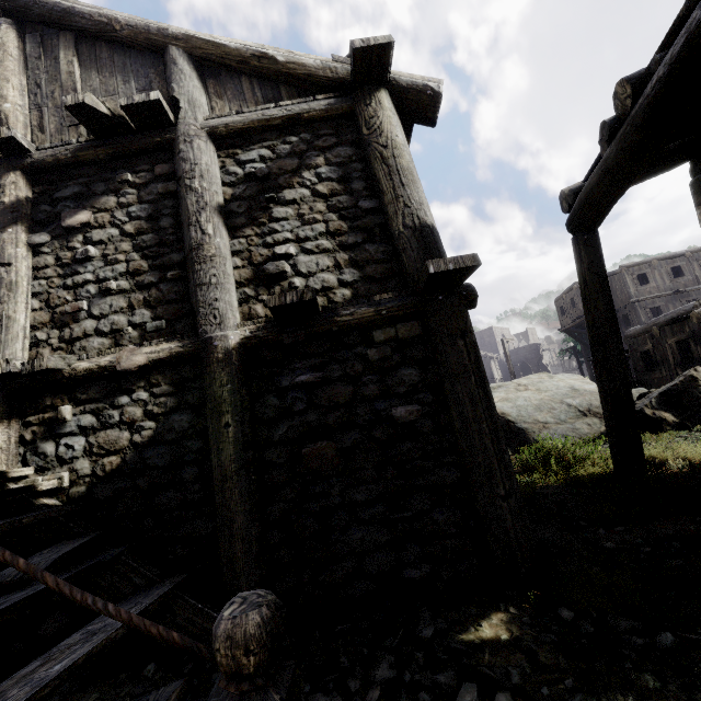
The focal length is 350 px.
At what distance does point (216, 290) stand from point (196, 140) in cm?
208

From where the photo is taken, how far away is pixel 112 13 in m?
4.86

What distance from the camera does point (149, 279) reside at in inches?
162

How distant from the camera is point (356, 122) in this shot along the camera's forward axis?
454cm

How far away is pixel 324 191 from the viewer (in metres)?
4.30

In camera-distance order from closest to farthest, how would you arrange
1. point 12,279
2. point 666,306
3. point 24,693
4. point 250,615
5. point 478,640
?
point 250,615 < point 24,693 < point 478,640 < point 12,279 < point 666,306

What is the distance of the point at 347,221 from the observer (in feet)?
13.8

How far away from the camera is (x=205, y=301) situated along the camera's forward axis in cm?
382

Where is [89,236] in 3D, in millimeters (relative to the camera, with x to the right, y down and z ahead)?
(-3217, -1410, 4316)

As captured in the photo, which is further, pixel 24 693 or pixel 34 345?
pixel 34 345

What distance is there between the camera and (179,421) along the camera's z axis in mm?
3686

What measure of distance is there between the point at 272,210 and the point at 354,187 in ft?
3.43

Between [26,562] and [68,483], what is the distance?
100 inches

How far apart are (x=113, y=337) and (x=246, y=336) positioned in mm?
1557

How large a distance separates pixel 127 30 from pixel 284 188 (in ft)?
11.0

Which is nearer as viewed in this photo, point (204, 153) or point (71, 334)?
point (71, 334)

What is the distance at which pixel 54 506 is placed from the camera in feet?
11.3

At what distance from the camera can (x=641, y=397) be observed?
34.2 ft

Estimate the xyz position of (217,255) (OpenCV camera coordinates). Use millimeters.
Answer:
(-1513, -1077, 3984)

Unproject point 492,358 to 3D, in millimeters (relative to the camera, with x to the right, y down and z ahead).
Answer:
(18489, 1071, 45688)

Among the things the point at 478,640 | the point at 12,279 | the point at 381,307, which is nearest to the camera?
the point at 478,640

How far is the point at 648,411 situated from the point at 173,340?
11038 mm

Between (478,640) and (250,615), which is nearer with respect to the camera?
(250,615)
